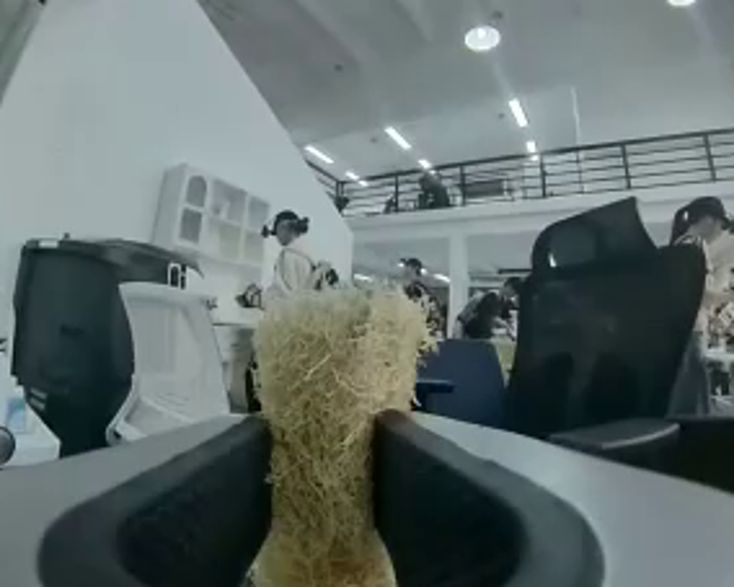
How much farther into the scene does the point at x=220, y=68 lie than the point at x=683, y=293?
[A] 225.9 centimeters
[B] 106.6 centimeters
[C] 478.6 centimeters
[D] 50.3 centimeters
A
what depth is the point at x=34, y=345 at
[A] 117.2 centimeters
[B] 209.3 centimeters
A
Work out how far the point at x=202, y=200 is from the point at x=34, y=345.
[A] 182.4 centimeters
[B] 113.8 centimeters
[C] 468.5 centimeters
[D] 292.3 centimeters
A
